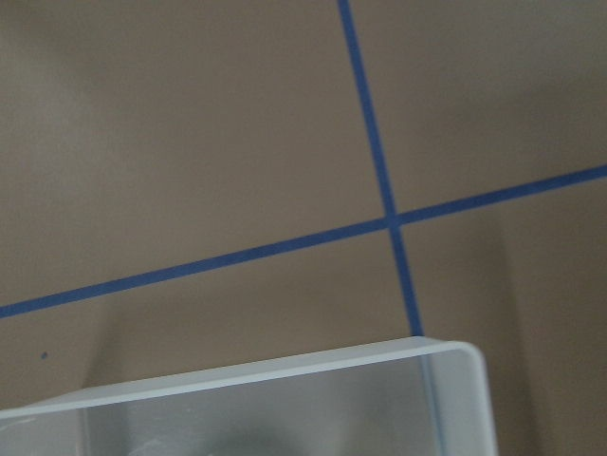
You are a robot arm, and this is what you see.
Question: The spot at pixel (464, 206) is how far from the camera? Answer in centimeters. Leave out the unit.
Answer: 37.1

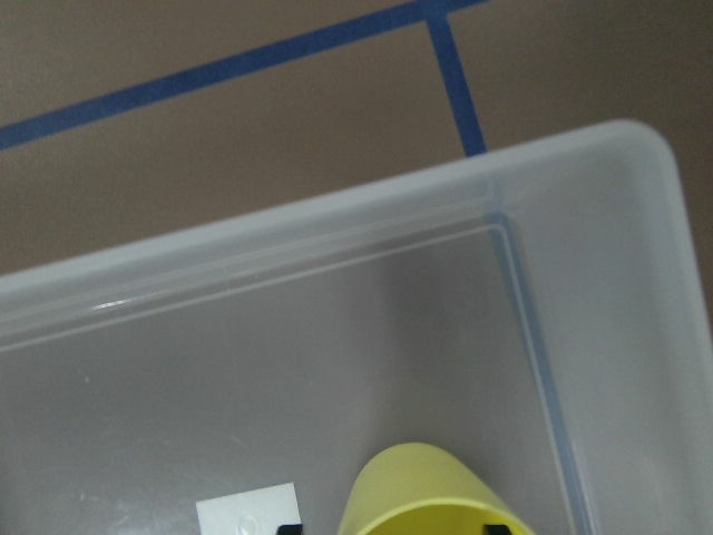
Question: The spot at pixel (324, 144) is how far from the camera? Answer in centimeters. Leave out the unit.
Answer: 23.6

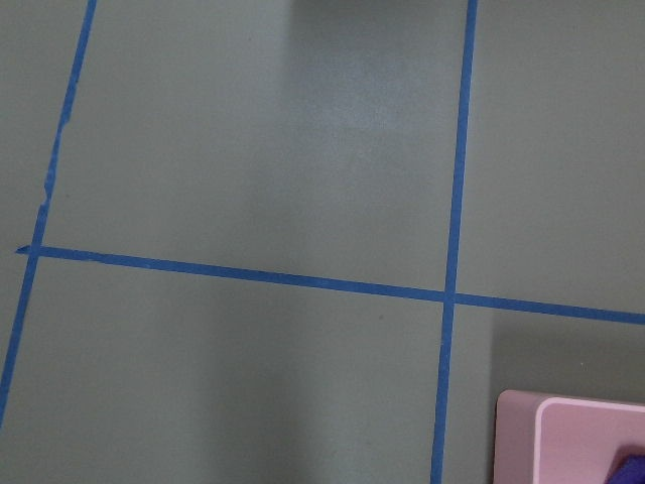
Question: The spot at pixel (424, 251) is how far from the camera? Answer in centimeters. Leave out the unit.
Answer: 44.8

